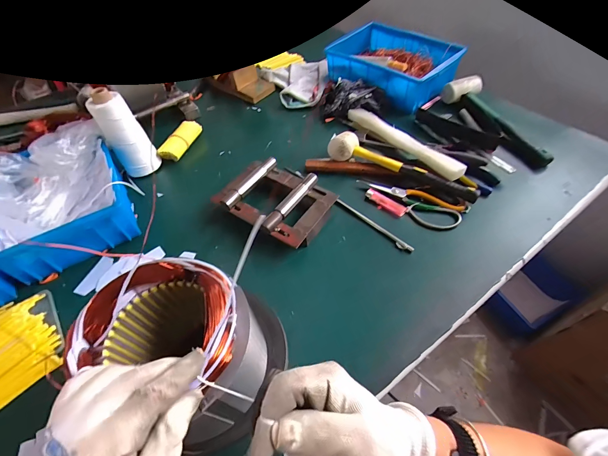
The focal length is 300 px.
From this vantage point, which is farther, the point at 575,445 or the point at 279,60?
the point at 279,60

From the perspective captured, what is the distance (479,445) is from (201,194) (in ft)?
1.83

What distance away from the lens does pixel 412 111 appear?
702mm

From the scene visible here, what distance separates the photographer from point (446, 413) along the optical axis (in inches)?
10.40

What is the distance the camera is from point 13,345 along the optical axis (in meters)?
0.41

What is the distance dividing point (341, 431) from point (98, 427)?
14.9cm

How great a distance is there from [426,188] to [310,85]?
0.44m

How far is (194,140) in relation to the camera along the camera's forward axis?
0.70 metres

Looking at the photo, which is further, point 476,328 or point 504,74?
point 476,328

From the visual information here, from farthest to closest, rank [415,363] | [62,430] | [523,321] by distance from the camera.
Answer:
[523,321], [415,363], [62,430]

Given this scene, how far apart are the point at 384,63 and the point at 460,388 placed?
105.1 centimetres

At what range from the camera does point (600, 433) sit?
0.25m

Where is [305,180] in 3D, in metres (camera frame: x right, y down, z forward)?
(0.002, -0.086, 0.535)

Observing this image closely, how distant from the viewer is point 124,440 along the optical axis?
0.18 m

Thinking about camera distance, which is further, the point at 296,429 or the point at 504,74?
the point at 504,74

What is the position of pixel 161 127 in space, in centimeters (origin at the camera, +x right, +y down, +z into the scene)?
(-36.3, -25.5, 75.7)

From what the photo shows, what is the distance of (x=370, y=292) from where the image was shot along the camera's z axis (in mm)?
461

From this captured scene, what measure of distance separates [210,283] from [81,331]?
114 millimetres

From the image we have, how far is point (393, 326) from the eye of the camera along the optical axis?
1.411 feet

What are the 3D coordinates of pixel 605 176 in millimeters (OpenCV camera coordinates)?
(613, -104, 606)

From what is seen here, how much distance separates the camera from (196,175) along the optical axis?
0.64 metres

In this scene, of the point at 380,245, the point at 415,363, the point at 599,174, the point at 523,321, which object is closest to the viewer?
the point at 415,363

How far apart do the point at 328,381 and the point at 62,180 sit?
591 mm
